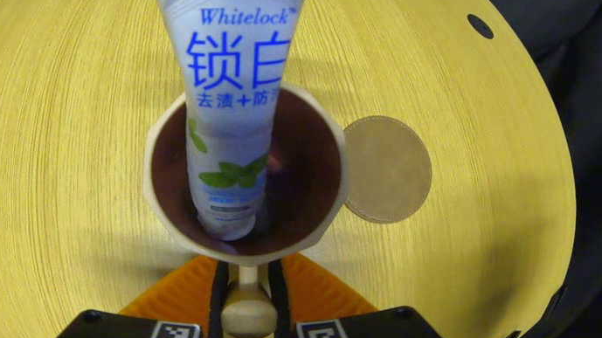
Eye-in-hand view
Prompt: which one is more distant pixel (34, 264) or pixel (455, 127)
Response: pixel (455, 127)

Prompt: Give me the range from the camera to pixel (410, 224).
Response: around 0.250 m

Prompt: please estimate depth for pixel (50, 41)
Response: around 0.193 m

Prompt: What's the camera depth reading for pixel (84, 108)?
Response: around 0.205 m

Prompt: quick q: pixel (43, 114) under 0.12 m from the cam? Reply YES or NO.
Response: NO

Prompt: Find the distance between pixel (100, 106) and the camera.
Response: around 0.209 m

